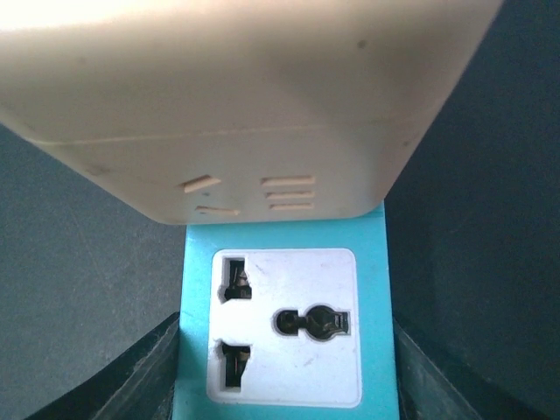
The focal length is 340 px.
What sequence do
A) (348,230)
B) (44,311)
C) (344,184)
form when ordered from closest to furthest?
(344,184) → (348,230) → (44,311)

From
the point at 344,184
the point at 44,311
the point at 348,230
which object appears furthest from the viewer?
the point at 44,311

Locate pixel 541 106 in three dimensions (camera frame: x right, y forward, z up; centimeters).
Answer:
(9.5, 11.8, 3.9)

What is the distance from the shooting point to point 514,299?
96mm

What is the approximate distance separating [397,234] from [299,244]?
0.038m

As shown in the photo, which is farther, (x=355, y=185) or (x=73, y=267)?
(x=73, y=267)

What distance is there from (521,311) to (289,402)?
0.230ft

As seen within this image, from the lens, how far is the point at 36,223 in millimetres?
124

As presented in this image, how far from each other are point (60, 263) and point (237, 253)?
6.9cm

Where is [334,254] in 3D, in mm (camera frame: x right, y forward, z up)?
(16, 85, -9)

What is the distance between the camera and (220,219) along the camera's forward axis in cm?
8.2

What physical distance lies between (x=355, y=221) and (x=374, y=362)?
0.109ft

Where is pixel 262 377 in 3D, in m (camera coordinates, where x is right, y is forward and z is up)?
(-0.002, 0.078, -0.036)

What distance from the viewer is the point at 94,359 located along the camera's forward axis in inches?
4.10

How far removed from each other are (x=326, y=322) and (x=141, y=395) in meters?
0.042

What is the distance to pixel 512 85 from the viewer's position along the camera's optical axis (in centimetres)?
12.2

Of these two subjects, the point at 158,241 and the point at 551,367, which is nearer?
the point at 551,367

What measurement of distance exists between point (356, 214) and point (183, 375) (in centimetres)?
5.6

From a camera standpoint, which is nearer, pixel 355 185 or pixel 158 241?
pixel 355 185

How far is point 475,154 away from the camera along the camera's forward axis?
0.374 feet

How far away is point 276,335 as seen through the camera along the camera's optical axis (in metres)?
0.081

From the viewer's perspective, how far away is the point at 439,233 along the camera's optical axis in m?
0.106

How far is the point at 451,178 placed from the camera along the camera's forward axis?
0.367 ft
